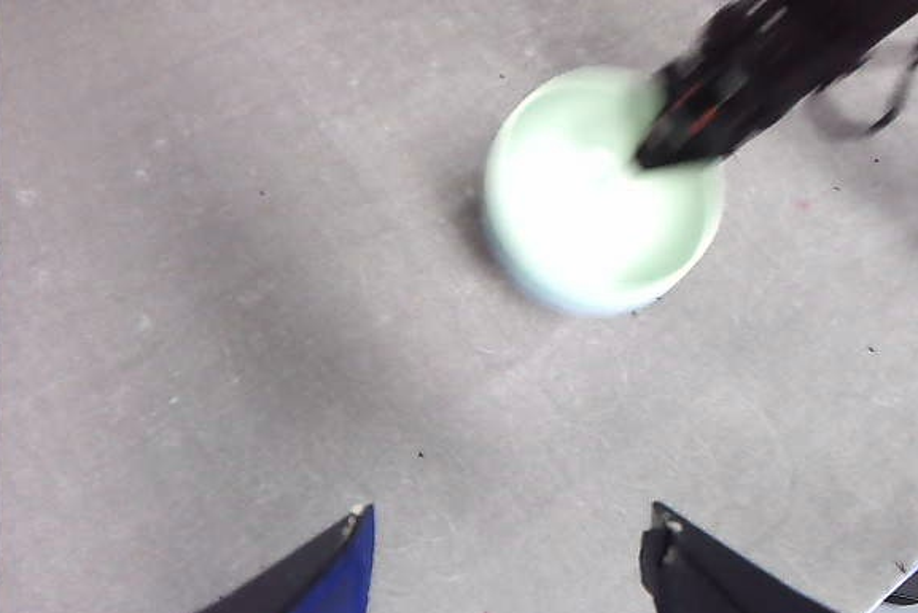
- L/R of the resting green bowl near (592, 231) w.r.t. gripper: Right
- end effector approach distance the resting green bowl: 37.6 centimeters
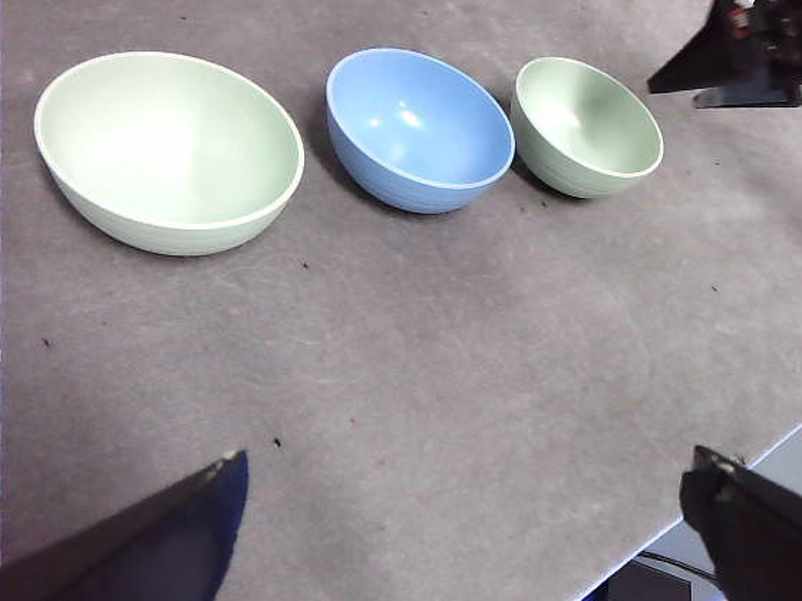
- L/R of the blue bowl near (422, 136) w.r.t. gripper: Left
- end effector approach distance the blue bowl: 41.4 centimeters
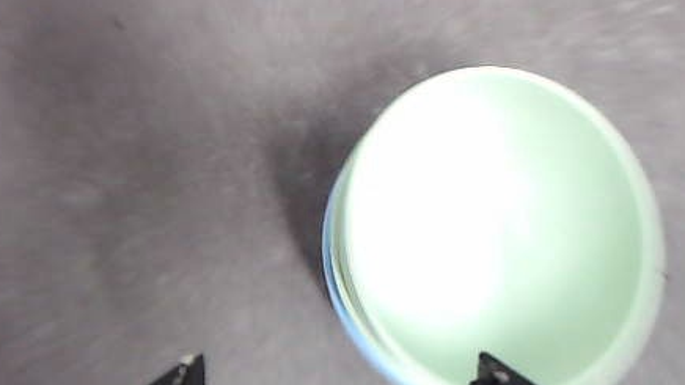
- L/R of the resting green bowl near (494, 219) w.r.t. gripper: Right
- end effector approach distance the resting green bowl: 22.5 centimeters
